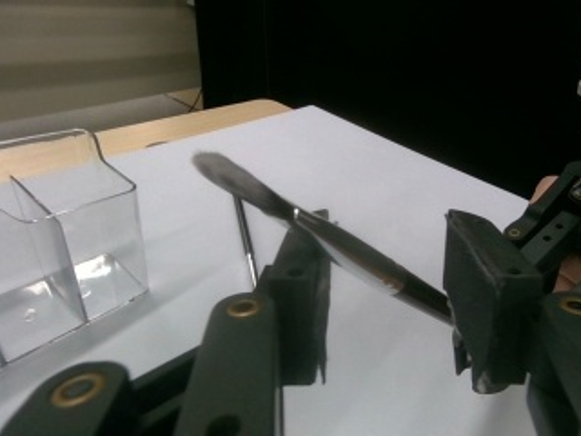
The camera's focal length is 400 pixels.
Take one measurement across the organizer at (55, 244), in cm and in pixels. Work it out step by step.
Physical size ≈ 12.1 cm
Edge pixels: (56, 133), (56, 338)
Size in pixels = 338 - 133 = 205 px
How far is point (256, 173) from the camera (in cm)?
43.5
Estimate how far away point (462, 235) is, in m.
0.091
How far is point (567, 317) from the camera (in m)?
0.067
